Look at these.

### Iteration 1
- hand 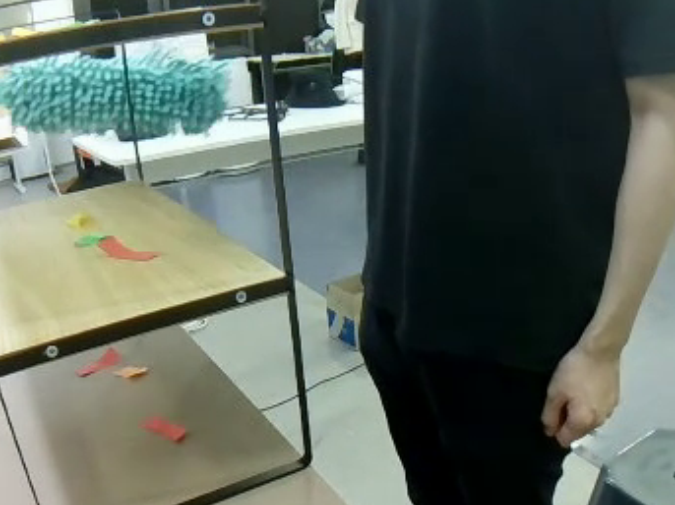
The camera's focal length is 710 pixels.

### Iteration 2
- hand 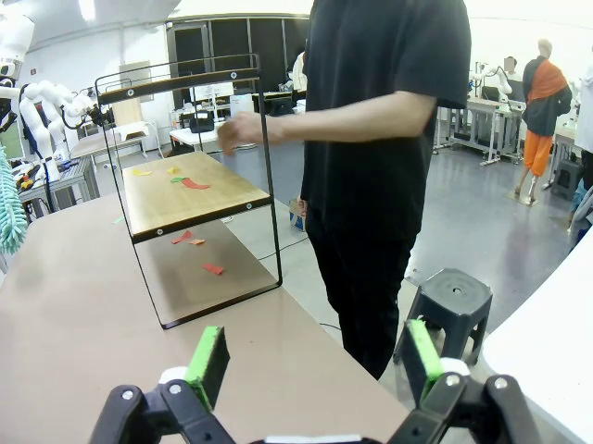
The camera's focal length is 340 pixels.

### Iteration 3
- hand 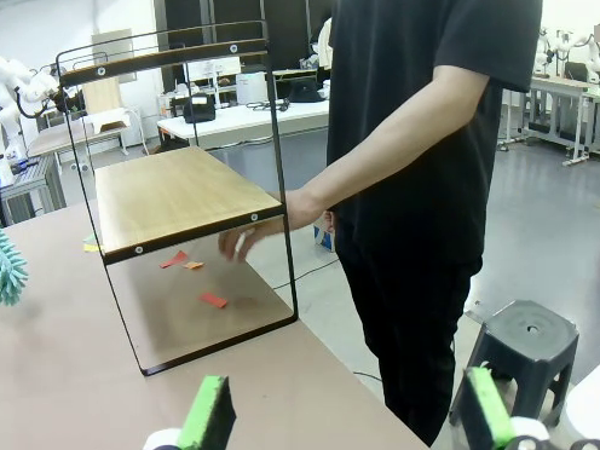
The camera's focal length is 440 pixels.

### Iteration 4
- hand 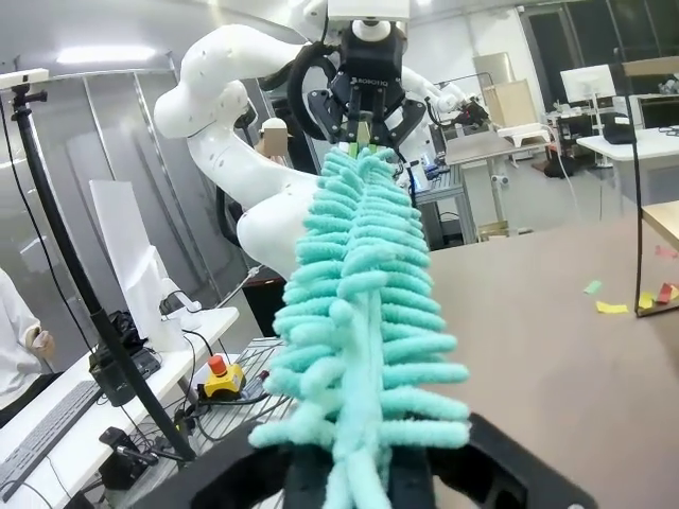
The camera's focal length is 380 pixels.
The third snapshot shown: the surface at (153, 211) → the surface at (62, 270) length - 37.9cm.
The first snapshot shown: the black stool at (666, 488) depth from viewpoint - 107.9cm.
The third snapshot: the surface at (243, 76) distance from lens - 517.8cm.
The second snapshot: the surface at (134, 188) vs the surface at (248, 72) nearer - The surface at (248, 72).
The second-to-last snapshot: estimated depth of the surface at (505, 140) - 443.4cm.
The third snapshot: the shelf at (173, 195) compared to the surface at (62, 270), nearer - The shelf at (173, 195).
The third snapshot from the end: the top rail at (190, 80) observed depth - 36.5cm.
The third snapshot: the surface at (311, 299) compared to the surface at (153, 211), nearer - The surface at (153, 211).
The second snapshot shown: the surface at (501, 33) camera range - 423.9cm.
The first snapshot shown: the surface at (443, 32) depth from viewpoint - 64.1cm.
